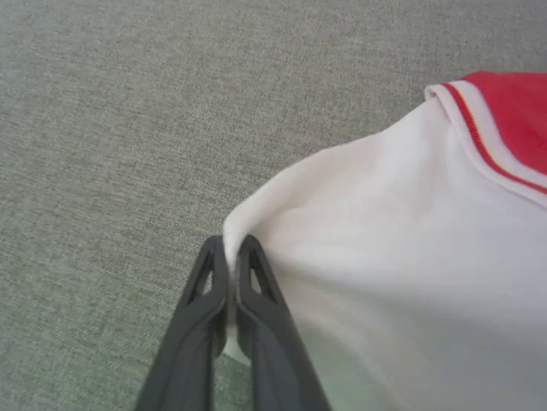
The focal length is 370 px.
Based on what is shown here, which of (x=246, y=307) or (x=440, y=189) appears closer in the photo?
(x=246, y=307)

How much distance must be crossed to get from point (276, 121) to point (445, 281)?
0.08 metres

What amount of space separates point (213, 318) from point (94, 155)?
0.10 m

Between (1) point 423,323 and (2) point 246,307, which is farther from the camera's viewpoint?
(1) point 423,323

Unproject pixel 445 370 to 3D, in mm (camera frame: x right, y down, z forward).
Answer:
(51, 49, 115)

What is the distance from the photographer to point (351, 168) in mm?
132

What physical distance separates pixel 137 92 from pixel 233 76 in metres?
0.04

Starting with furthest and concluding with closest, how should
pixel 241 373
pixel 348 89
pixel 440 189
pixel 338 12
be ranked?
1. pixel 338 12
2. pixel 348 89
3. pixel 440 189
4. pixel 241 373

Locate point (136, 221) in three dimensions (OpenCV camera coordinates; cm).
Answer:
(-4.8, 0.6, 12.8)

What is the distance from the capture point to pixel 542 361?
0.12 meters

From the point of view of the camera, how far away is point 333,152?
13.2 centimetres

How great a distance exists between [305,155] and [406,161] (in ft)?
0.12

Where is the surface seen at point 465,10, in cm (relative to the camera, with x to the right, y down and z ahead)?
(10.4, -10.5, 20.3)

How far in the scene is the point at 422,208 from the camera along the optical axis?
0.13 m

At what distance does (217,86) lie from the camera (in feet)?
0.53

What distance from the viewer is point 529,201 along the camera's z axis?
0.14 meters

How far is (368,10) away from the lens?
198 mm

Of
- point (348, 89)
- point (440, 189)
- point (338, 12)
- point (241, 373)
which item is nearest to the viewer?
point (241, 373)

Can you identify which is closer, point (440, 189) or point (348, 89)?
point (440, 189)

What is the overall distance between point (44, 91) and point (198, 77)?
0.07 metres

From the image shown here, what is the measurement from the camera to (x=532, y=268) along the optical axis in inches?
4.88

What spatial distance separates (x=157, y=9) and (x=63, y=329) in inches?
6.51

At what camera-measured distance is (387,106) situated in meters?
0.16
